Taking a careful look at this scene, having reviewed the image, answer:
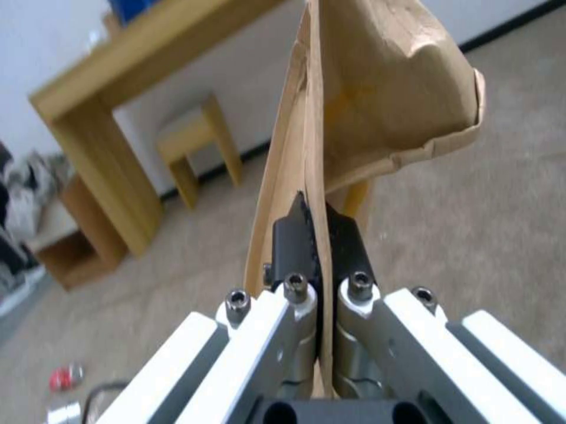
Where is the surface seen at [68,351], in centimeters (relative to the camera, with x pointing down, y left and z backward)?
(50.9, 103.1, -135.9)

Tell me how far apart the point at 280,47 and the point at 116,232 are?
1269 mm

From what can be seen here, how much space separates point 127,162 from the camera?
178.7cm

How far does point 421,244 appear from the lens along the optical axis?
88.9 centimetres

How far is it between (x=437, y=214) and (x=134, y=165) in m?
1.730

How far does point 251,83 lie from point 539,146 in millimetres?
1347

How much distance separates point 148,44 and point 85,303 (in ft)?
3.709

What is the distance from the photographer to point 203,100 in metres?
1.616

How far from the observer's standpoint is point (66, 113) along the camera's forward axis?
4.808 ft

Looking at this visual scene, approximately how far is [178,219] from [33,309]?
1074 mm

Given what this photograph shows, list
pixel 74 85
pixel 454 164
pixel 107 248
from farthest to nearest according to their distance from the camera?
pixel 107 248, pixel 74 85, pixel 454 164

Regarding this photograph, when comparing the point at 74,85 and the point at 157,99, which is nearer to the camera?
the point at 74,85

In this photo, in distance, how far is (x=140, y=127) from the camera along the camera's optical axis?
187.3 cm

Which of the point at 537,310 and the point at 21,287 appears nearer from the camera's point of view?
the point at 537,310

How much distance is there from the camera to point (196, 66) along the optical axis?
67.02 inches

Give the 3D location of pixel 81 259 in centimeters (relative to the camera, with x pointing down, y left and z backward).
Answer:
(23.7, 129.1, -181.4)

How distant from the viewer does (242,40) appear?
1.618m

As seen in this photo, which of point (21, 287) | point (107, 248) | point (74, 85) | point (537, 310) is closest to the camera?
point (537, 310)

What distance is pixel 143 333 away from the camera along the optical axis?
1205 millimetres

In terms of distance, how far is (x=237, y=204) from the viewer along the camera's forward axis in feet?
5.153

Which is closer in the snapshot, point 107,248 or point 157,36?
point 157,36

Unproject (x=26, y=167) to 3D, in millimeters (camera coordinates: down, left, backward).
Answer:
(-165, 1352, -1495)

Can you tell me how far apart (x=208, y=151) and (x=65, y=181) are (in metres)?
0.797
